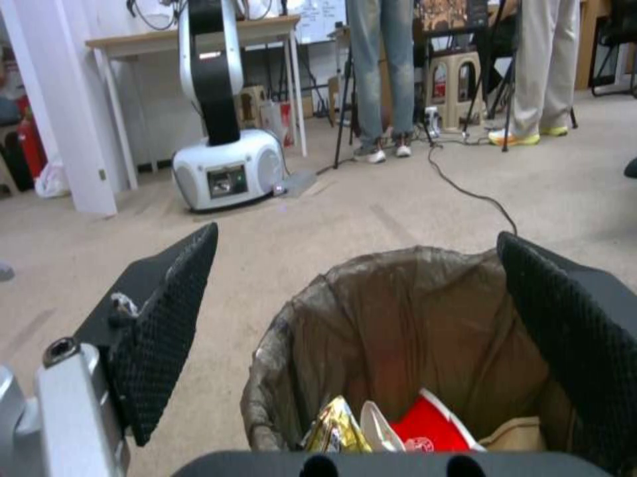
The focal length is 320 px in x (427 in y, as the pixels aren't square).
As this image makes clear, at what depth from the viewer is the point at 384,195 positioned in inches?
53.66

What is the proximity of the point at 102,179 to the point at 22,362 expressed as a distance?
99.3 centimetres

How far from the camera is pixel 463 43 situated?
2.209 meters

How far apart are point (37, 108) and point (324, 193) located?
1957 mm

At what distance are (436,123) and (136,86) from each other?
2.032 metres

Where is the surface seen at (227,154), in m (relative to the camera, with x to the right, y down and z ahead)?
(-0.377, -0.276, 1.363)

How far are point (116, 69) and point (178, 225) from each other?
4.344 ft

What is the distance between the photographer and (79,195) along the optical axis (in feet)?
5.559

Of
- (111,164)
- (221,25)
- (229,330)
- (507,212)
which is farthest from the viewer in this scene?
(111,164)

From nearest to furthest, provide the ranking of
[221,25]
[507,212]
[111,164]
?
[507,212] → [221,25] → [111,164]

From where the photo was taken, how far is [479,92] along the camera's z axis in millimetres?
2209

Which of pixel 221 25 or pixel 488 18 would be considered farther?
pixel 488 18

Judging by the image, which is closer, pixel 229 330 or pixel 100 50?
pixel 229 330

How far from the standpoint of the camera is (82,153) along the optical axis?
5.205 ft

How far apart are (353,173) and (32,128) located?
88.53 inches

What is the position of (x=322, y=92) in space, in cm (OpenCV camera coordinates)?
(5.6, -122.3, 352.3)

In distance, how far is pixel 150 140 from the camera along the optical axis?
7.564ft

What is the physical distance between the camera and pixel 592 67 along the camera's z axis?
9.005 feet

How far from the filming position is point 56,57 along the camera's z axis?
1492 millimetres

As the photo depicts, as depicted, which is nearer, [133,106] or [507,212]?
[507,212]

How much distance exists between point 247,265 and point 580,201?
1118 mm

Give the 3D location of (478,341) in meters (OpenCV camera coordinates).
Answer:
(0.164, 0.076, 0.328)

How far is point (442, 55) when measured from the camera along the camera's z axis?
6.940 ft
